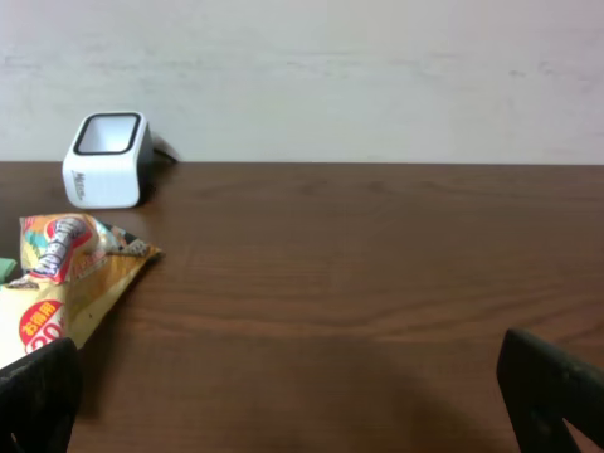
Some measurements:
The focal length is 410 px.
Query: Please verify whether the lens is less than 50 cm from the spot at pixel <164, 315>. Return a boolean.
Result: True
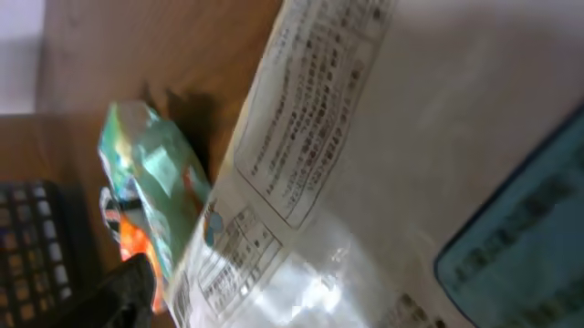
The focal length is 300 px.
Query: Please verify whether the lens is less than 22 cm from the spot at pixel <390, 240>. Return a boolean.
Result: True
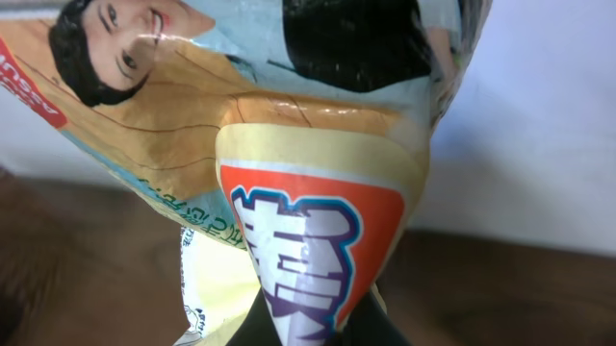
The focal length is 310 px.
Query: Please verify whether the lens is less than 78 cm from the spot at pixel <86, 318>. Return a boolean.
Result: True
